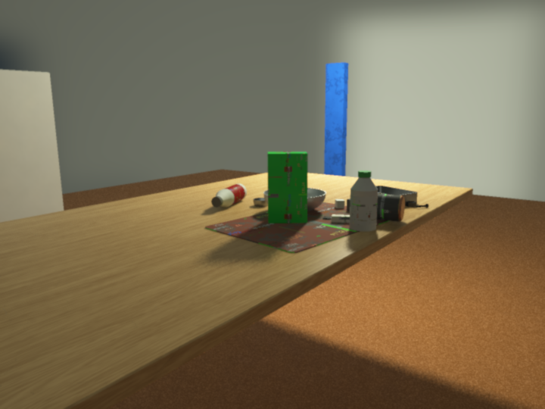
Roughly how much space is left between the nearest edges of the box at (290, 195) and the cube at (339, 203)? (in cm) 15.8 cm
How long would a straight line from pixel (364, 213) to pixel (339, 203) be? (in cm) 25.3 cm
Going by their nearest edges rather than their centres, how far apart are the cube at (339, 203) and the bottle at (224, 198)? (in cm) 28.4 cm
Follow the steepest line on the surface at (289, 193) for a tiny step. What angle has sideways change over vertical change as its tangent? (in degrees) 0°
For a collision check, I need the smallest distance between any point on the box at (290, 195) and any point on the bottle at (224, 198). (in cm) 16.8 cm
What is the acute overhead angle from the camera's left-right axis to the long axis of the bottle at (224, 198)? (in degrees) 72°
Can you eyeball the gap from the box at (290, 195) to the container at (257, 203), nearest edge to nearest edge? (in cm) 16.1 cm
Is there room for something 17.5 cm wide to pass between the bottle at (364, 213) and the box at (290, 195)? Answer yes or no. no
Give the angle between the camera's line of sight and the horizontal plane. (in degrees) 12°
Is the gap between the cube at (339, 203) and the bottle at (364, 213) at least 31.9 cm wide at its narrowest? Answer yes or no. no
